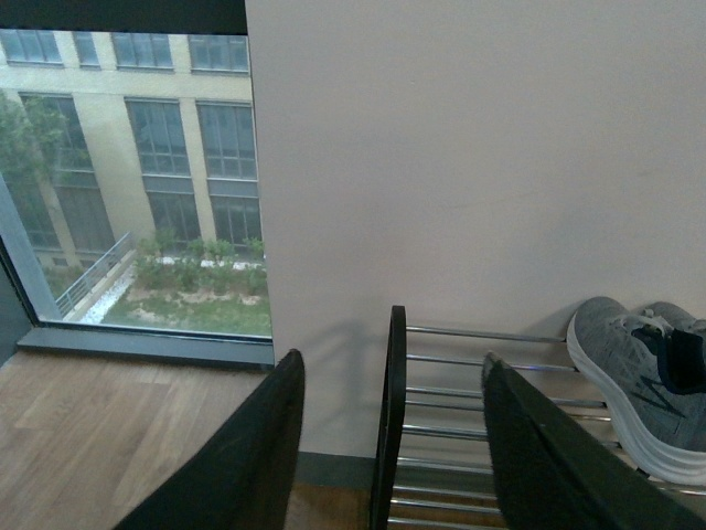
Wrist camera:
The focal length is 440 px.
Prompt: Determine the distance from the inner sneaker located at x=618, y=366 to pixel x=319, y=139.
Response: roughly 41.8 cm

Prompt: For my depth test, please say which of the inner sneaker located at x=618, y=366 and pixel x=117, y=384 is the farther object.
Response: pixel x=117, y=384

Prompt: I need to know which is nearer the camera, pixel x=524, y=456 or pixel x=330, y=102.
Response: pixel x=524, y=456

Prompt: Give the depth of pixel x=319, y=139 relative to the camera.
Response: roughly 50.5 cm

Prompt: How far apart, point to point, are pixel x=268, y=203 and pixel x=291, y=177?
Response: roughly 4.9 cm

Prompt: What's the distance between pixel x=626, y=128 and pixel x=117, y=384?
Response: roughly 120.5 cm

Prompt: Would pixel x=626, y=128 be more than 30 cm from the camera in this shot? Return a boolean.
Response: true

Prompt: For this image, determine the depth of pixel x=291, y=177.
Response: roughly 53.4 cm

